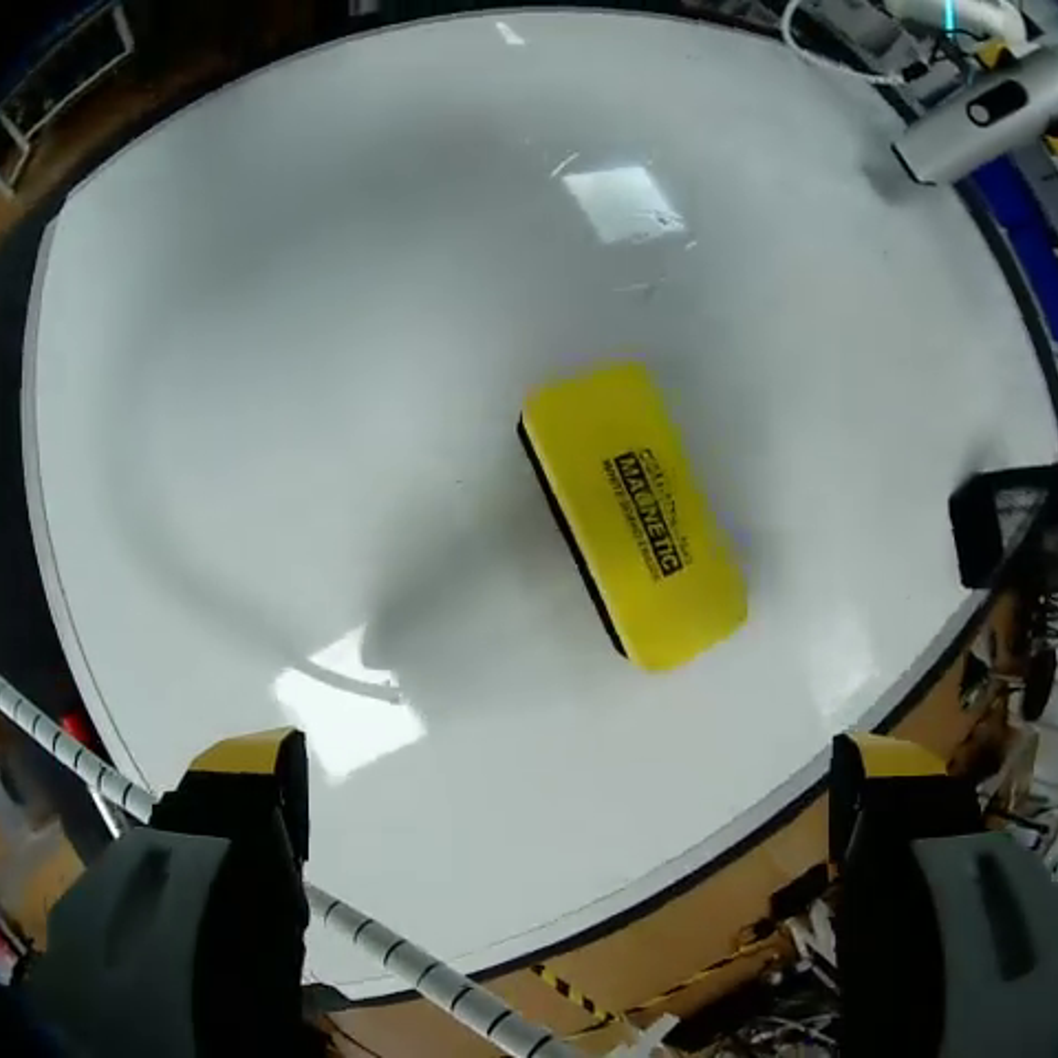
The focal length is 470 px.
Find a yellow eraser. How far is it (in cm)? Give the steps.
Position in the image: (598, 435)
Endpoints: (572, 377), (698, 654)
Apparent span = sqrt((698 - 572)^2 + (654 - 377)^2) = 304 px
Real span ≈ 10.9 cm
Depth = focal length * real span / apparent span = 470 * 10.9 / 304 = 16.9 cm
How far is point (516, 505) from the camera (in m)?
0.176
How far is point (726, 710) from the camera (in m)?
0.196
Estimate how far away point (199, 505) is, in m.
0.146
